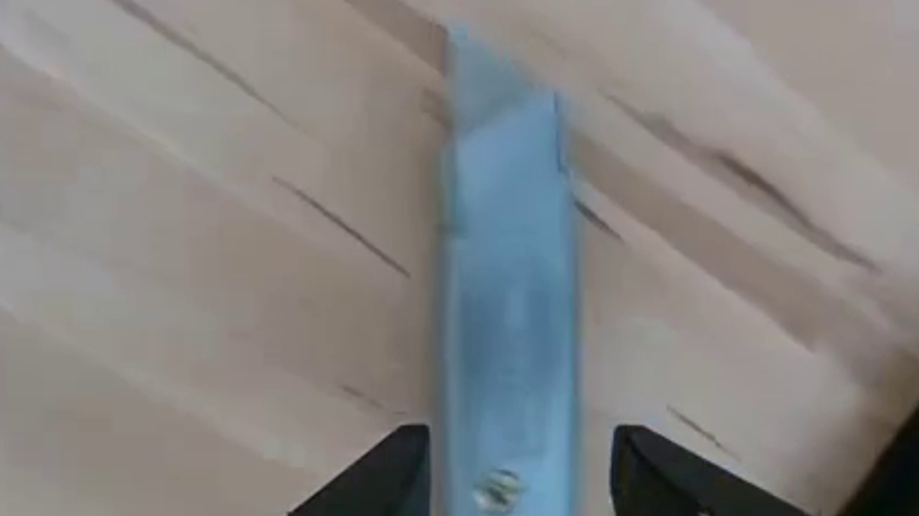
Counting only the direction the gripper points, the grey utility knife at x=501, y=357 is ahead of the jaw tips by 4.4 centimeters.
